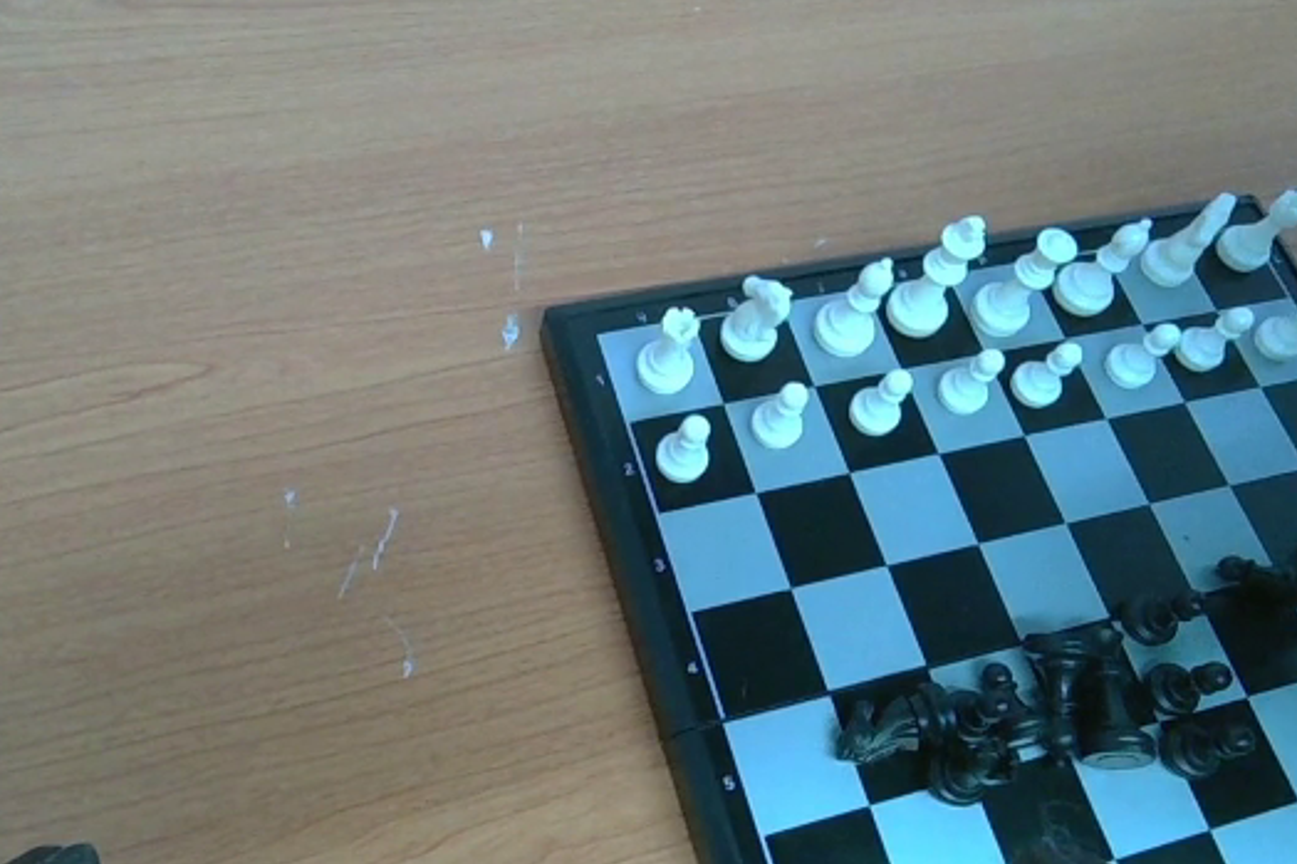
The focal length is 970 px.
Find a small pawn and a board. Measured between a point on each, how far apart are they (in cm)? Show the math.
Small pawn: pixel (966, 384), depth ≈ 30.6 cm
Board: pixel (845, 565), depth ≈ 28.7 cm
Difference across the image ≈ 7.3 cm
Depth difference = 30.6 − 28.7 = 1.9 cm
Distance = √(difference across the image² + depth difference²) = √(7.3² + 1.9²) = 7.5 cm
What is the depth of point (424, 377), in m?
0.315
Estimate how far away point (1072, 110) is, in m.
0.389
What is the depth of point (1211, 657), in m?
0.289
